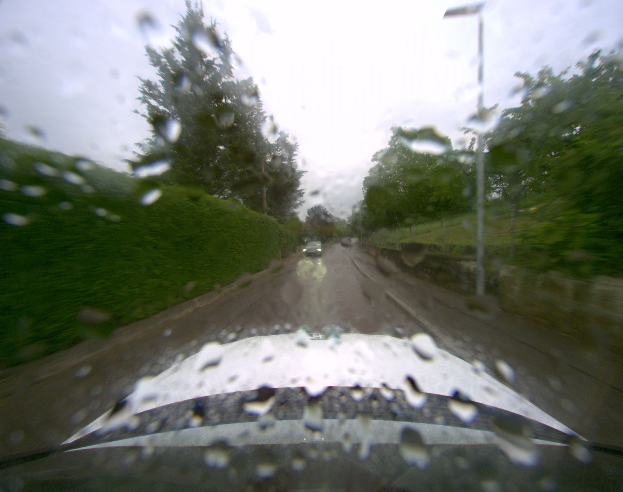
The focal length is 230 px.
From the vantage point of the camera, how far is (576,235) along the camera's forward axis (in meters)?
3.15

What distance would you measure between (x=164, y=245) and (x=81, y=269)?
1.49 meters

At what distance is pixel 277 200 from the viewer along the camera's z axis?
22690 millimetres

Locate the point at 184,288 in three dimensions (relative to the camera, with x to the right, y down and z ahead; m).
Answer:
(-2.93, 0.96, 5.20)

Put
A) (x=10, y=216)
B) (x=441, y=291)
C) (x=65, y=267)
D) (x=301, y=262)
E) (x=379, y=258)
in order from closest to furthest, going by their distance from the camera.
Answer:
(x=10, y=216) → (x=65, y=267) → (x=441, y=291) → (x=379, y=258) → (x=301, y=262)

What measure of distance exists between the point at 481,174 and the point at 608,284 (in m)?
2.69

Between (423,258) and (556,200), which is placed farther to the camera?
(423,258)

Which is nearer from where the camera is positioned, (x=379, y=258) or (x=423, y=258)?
(x=423, y=258)

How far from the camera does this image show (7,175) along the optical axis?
2.43 m

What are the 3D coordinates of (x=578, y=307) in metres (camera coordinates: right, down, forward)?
(3.64, 0.86, 3.23)

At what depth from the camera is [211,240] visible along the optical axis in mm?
6297

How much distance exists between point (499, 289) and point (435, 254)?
3.06 meters

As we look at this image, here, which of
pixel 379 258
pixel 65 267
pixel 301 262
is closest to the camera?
pixel 65 267

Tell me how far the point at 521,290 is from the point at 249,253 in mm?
8030

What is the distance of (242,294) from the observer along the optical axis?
719 cm

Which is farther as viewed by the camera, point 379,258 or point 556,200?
point 379,258

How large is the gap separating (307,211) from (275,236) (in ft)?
107

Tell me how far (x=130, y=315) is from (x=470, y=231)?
442 inches

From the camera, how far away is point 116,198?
11.4 ft

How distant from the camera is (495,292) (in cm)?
480

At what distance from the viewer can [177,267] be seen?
4.98m

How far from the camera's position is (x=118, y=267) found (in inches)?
144

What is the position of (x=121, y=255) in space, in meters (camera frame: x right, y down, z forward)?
(-3.05, 0.17, 3.64)
